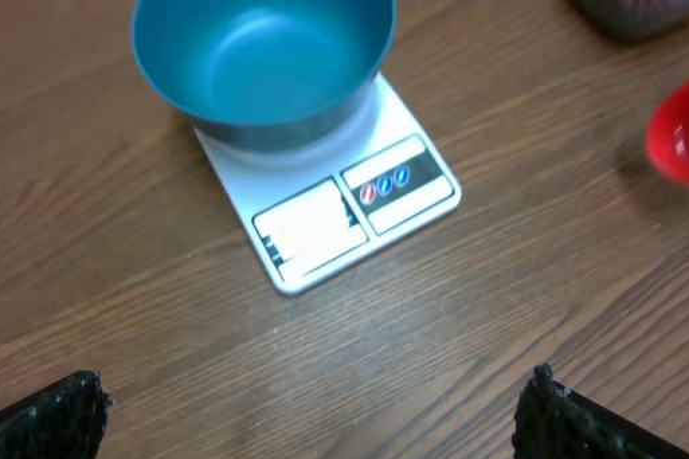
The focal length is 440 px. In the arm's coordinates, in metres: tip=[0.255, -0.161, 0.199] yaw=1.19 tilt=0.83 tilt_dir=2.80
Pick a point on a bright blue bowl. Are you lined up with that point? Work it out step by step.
Bright blue bowl: at (261, 65)
Where the gripper would land, going straight down: (332, 407)
Error right in the image ≈ -0.052 m
Error up in the image ≈ 0.246 m
Image right, in the arm's axes = (cos(yaw), sin(yaw)) = (cos(1.19), sin(1.19)) = (0.372, 0.928)
Image up, in the arm's axes = (-sin(yaw), cos(yaw)) = (-0.928, 0.372)
Move = error right × image right + error up × image up = -0.052 × (0.372, 0.928) + 0.246 × (-0.928, 0.372) = (-0.248, 0.043) m
Target = tip + move = (0.255, -0.161) + (-0.248, 0.043) = (0.007, -0.118) m
Length of the move = √((-0.248)² + 0.043²) = 0.252 m
Lined up (within 0.02 m)? 0.252 ≥ 0.02, so no
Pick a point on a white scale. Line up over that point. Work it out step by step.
White scale: at (339, 195)
Where the gripper would land, going straight down: (332, 407)
Error right in the image ≈ 0.006 m
Error up in the image ≈ 0.144 m
Image right, in the arm's axes = (cos(yaw), sin(yaw)) = (cos(1.19), sin(1.19)) = (0.372, 0.928)
Image up, in the arm's axes = (-sin(yaw), cos(yaw)) = (-0.928, 0.372)
Move = error right × image right + error up × image up = 0.006 × (0.372, 0.928) + 0.144 × (-0.928, 0.372) = (-0.131, 0.059) m
Target = tip + move = (0.255, -0.161) + (-0.131, 0.059) = (0.124, -0.102) m
Length of the move = √((-0.131)² + 0.059²) = 0.144 m
Lined up already (within 0.02 m)? 0.144 ≥ 0.02, so no
